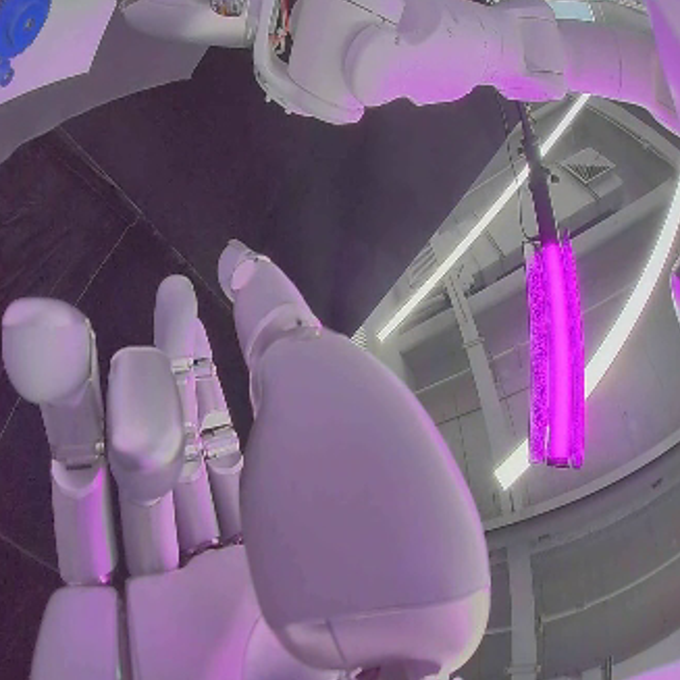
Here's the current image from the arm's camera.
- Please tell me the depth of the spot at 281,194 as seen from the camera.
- Close to 90.4 cm.
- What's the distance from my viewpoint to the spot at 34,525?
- Estimated at 31.9 cm.
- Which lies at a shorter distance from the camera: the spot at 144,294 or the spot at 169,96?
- The spot at 169,96, I think.
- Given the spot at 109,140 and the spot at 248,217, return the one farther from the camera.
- That's the spot at 248,217.
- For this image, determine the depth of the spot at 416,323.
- Close to 313.6 cm.
